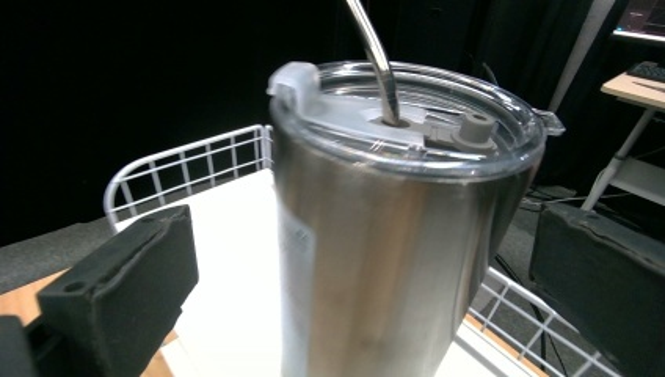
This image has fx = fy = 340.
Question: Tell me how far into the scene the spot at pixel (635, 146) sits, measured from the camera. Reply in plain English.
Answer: I'd say 157cm.

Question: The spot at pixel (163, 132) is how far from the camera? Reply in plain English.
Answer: 138cm.

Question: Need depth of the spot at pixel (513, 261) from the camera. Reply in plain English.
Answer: Around 149cm.

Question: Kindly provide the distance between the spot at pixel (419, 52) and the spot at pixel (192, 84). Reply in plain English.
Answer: Best guess: 102cm.

